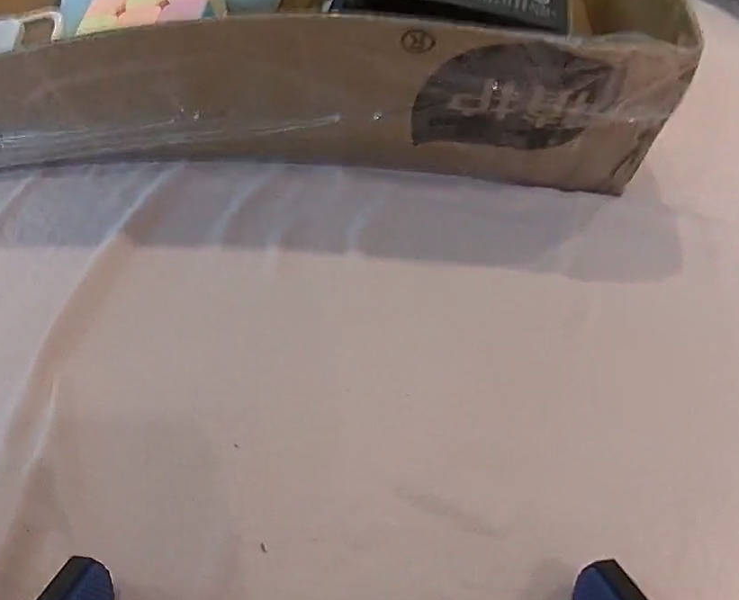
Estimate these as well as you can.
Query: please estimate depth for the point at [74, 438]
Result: 131 millimetres
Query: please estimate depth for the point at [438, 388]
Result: 149 millimetres
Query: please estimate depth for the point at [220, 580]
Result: 109 millimetres
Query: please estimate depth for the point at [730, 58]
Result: 425 millimetres
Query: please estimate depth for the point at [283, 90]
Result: 173 millimetres
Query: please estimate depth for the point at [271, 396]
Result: 144 millimetres
